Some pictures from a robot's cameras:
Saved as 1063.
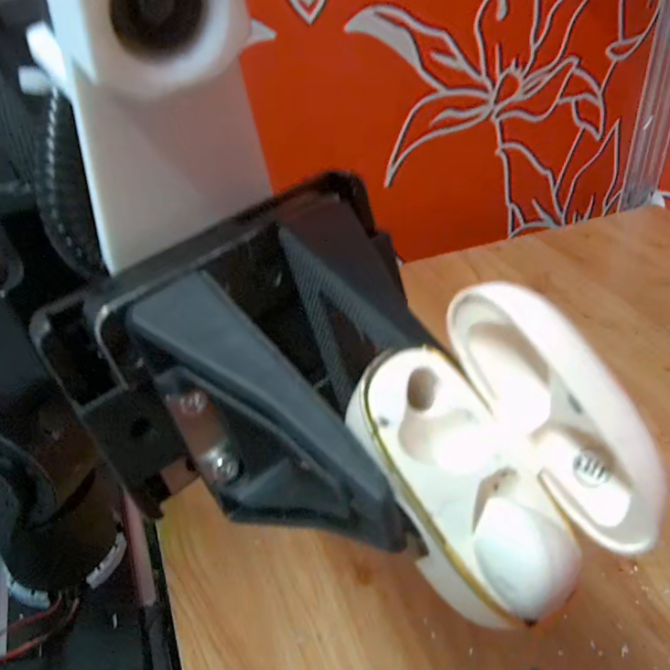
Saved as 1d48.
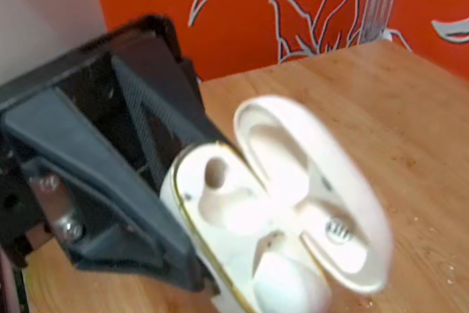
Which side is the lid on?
right
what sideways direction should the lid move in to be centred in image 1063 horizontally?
left
